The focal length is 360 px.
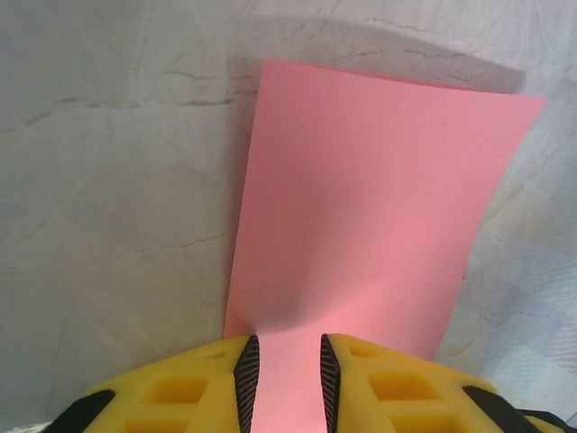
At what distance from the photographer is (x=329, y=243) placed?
92mm

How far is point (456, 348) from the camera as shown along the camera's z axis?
0.553 feet

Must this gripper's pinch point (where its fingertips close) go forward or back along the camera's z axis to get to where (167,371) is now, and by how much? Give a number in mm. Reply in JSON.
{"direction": "back", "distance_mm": 23}

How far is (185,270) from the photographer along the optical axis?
0.240 feet

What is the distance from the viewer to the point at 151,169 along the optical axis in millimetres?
62

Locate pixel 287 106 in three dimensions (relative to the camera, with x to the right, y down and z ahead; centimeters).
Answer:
(0.1, -2.2, 7.1)

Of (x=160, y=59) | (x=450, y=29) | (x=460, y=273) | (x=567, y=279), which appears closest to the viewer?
(x=160, y=59)

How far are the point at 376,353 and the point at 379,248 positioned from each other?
0.036 metres

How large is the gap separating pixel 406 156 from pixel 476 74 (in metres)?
0.033

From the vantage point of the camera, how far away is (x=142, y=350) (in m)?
0.075

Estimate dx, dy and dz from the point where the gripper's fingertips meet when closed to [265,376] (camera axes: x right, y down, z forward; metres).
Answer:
(-0.006, 0.010, 0.007)

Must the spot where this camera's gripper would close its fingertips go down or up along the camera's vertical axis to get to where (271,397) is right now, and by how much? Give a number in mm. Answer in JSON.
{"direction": "down", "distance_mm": 18}

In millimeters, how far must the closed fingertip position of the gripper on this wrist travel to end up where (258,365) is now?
8

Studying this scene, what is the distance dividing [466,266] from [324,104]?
4.06 inches

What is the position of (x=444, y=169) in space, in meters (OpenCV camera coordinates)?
(0.049, -0.015, 0.107)

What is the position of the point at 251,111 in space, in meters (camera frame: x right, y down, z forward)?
(-0.006, -0.020, 0.068)

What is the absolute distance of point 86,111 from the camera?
5.3cm

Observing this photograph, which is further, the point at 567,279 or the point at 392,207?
the point at 567,279

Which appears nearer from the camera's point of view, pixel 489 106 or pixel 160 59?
pixel 160 59

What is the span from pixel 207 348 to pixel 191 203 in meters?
0.034

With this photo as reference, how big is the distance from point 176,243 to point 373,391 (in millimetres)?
46

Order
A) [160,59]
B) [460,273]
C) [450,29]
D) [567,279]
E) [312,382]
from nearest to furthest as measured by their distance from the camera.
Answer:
[160,59] < [450,29] < [312,382] < [460,273] < [567,279]

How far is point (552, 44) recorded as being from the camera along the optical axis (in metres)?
0.115

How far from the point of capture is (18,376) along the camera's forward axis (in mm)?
63

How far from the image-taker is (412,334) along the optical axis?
0.452 ft

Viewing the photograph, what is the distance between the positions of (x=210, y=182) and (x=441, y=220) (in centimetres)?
8.2
